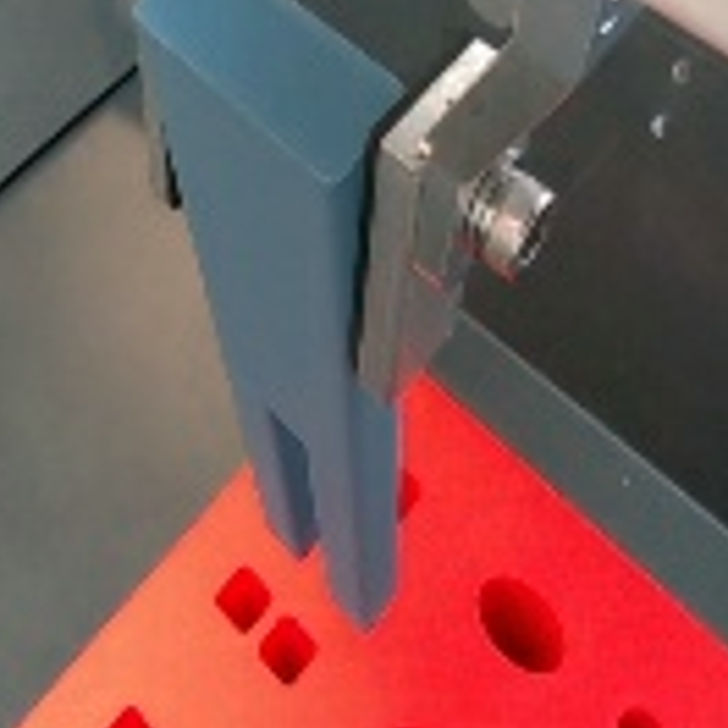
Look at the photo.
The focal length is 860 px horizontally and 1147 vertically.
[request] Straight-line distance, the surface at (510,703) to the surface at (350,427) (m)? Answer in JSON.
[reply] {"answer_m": 0.205}
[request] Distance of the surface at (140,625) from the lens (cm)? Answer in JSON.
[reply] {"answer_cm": 33.5}
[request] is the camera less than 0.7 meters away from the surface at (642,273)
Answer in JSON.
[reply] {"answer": true}
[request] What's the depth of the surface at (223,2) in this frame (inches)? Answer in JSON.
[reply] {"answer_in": 4.7}
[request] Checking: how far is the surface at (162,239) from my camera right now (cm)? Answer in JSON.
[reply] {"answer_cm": 49.6}
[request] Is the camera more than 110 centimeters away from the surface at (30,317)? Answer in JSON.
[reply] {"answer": false}
